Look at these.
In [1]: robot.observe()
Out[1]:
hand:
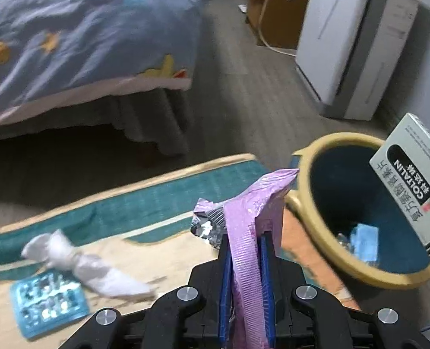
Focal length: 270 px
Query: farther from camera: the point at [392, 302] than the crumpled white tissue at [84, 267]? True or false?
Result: True.
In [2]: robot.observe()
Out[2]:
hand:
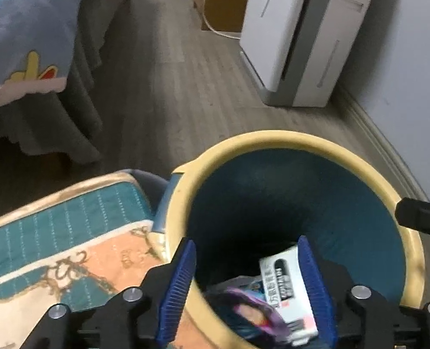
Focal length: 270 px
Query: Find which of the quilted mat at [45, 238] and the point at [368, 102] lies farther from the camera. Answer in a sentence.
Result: Comparing the point at [368, 102] and the quilted mat at [45, 238], the more distant object is the point at [368, 102].
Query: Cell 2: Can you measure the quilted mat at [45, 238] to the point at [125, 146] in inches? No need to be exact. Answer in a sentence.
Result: The distance separating the quilted mat at [45, 238] and the point at [125, 146] is roughly 17 inches.
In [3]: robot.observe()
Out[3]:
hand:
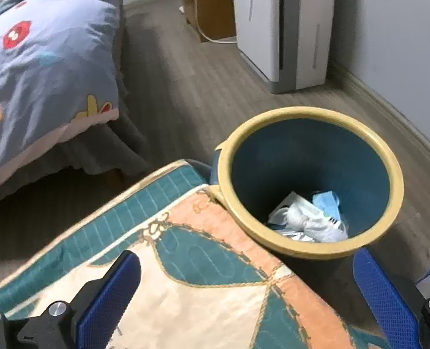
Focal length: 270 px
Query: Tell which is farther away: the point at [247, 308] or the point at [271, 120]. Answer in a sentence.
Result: Comparing the point at [271, 120] and the point at [247, 308], the more distant object is the point at [271, 120].
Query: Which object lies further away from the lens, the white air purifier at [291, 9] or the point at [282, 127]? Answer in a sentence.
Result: Of the white air purifier at [291, 9] and the point at [282, 127], the camera is farther from the white air purifier at [291, 9].
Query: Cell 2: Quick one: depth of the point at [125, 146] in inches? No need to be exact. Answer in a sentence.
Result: The camera sees the point at [125, 146] at a depth of 24 inches.
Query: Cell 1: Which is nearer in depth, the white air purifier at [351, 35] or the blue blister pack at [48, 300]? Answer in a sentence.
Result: Between the blue blister pack at [48, 300] and the white air purifier at [351, 35], the nearer to the camera turns out to be the blue blister pack.
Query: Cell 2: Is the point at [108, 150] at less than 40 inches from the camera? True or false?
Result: True.
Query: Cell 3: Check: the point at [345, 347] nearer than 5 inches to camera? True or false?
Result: False.
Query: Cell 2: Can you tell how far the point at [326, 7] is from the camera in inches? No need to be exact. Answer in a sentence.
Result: The point at [326, 7] is at a depth of 22 inches.
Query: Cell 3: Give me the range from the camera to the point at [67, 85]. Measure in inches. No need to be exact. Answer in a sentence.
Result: The depth of the point at [67, 85] is 15 inches.
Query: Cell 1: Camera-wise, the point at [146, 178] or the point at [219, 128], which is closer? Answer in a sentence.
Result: Comparing the point at [146, 178] with the point at [219, 128], the nearer to the camera is the point at [146, 178].
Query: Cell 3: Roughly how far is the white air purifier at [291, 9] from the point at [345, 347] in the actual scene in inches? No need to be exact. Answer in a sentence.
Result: Measured in 3D, the distance from the white air purifier at [291, 9] to the point at [345, 347] is 33 inches.
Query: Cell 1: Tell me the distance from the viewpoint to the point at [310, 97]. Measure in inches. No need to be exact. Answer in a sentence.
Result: The z-distance from the camera to the point at [310, 97] is 38 inches.
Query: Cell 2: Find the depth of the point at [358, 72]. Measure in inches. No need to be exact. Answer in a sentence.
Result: Measured from the camera, the point at [358, 72] is 28 inches away.
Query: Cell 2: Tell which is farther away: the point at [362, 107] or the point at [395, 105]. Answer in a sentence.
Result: Measured from the camera, the farther of the point at [362, 107] and the point at [395, 105] is the point at [362, 107].
